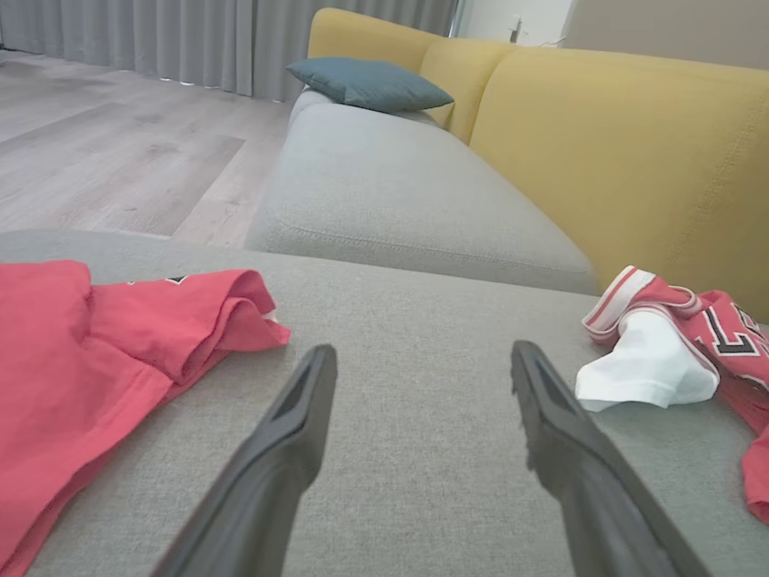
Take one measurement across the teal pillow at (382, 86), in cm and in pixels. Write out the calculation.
Real size: about 65.7 cm
Opposite edges: (287, 67), (453, 100)
Size in the image = sqrt((453 - 287)^2 + (100 - 67)^2) = 169 px
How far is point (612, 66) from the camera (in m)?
0.901
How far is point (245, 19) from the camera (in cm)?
302.9
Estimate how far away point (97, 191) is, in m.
1.316
